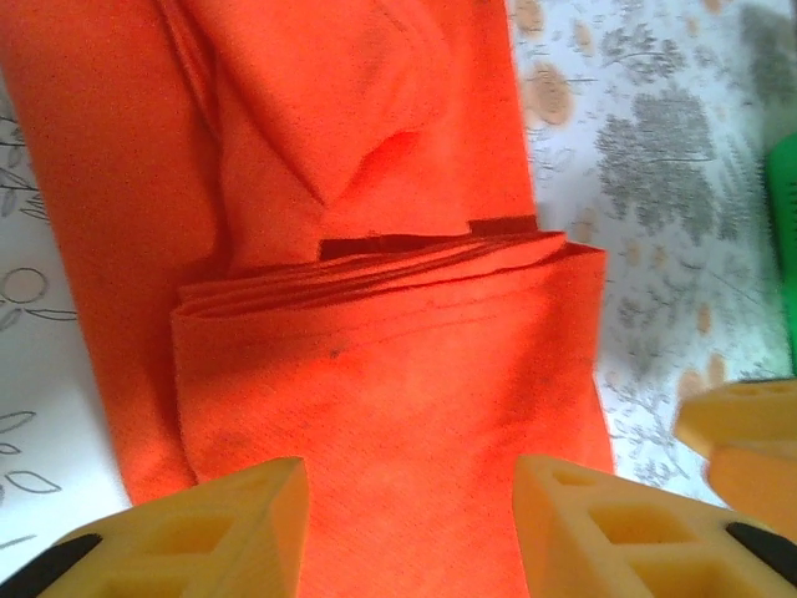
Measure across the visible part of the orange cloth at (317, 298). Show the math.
True size ≈ 17.4 cm
Opposite edges: (75, 298), (598, 298)
Size in pixels = 598 - 75 = 523 px
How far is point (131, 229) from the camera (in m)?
0.12
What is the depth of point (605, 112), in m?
0.26
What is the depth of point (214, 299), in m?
0.12
